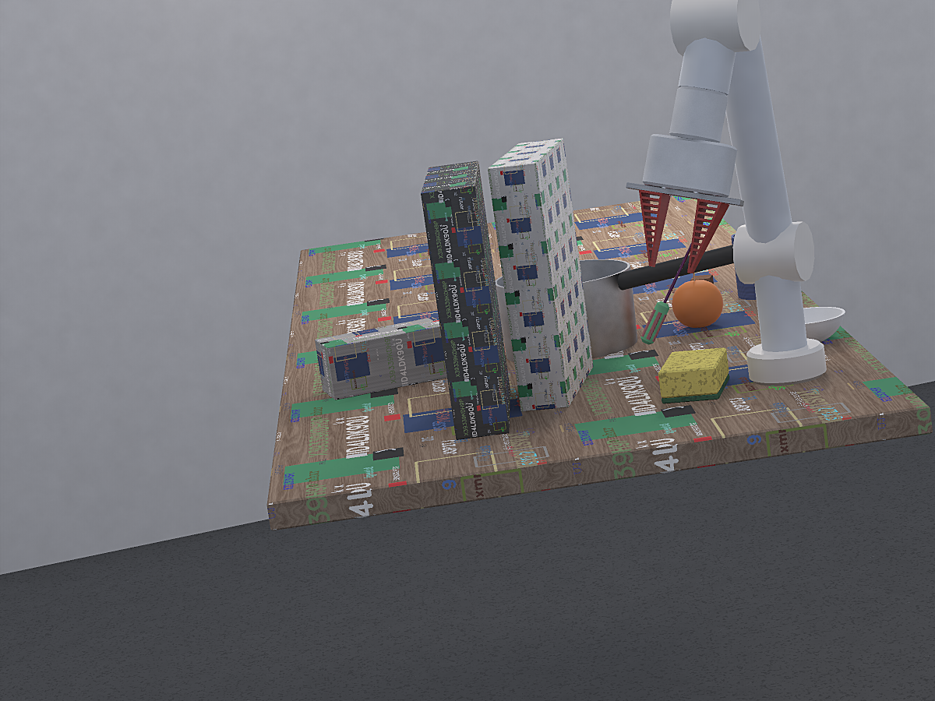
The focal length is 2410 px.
how much further back is the box @ (381, 358) compared to the screwdriver @ (660, 311)
No need to be exact.
-> 0.5 m
distance the screwdriver @ (660, 311) and the box @ (381, 358)
[a] 1.2 m
[b] 0.6 m
[c] 0.3 m
-> b
How far away from the viewer does the sponge @ (693, 375) sit?
[a] 2.6 m
[b] 4.6 m
-> a
Can you tell if the spot at (275, 657) is closer to the camera than the spot at (834, 470)?
[a] No
[b] Yes
-> b
